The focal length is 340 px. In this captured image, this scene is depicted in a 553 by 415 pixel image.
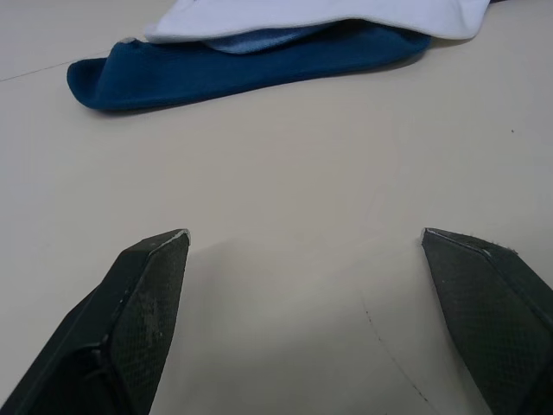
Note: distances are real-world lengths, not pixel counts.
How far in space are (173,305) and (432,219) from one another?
82 mm

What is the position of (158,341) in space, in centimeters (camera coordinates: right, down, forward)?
(-2.6, 3.0, 7.4)

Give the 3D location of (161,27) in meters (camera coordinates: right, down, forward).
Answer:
(-0.071, -0.111, 0.210)

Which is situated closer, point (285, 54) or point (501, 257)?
point (501, 257)

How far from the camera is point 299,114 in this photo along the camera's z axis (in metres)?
0.16

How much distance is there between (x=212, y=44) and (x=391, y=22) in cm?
10.0

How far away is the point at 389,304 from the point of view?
0.312ft

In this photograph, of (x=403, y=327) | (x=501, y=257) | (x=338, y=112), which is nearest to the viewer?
(x=501, y=257)

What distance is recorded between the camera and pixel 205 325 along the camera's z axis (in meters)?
0.10

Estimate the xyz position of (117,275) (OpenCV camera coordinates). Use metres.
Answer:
(-0.032, 0.014, 0.068)

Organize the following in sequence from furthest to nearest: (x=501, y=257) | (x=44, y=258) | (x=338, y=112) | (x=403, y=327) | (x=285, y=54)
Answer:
1. (x=285, y=54)
2. (x=338, y=112)
3. (x=44, y=258)
4. (x=403, y=327)
5. (x=501, y=257)

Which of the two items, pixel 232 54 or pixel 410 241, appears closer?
pixel 410 241

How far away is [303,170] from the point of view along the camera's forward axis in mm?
131

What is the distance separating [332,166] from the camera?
0.428 feet

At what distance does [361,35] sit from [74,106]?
0.17m

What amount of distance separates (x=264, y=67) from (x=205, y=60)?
0.125ft

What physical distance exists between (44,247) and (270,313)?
8.9 cm

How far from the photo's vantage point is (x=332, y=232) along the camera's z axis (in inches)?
4.40

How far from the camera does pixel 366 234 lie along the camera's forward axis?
109mm

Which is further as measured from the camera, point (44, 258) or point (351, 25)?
point (351, 25)

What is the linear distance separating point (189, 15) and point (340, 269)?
7.41 inches

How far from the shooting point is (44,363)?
0.06 m

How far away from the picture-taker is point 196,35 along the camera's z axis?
7.73 inches
